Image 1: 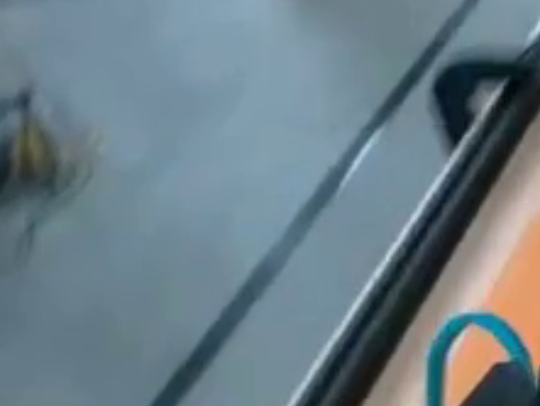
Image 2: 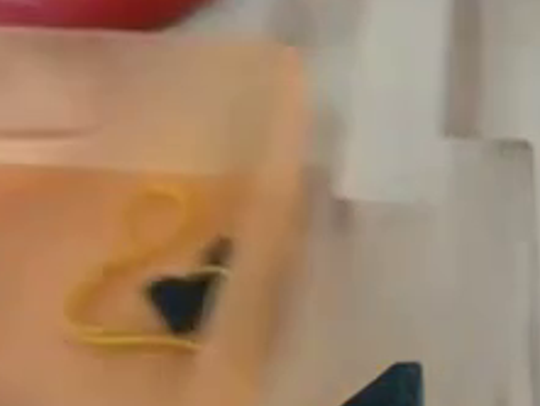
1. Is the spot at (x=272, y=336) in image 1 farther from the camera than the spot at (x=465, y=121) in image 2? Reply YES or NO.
YES.
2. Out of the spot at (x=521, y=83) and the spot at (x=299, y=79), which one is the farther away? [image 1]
The spot at (x=299, y=79).
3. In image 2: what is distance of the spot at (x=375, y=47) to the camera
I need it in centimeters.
Around 43 cm.
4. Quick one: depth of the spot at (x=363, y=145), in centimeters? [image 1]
Around 227 cm.
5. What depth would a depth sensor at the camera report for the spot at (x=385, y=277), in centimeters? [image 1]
Around 41 cm.
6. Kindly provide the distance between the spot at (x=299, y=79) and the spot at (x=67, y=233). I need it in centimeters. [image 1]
Around 89 cm.
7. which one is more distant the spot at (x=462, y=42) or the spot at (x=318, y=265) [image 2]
The spot at (x=462, y=42).
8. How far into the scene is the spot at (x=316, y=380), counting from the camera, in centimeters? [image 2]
Around 29 cm.
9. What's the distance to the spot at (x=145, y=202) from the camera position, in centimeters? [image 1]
Around 258 cm.
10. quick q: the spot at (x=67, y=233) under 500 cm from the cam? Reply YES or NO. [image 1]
YES.
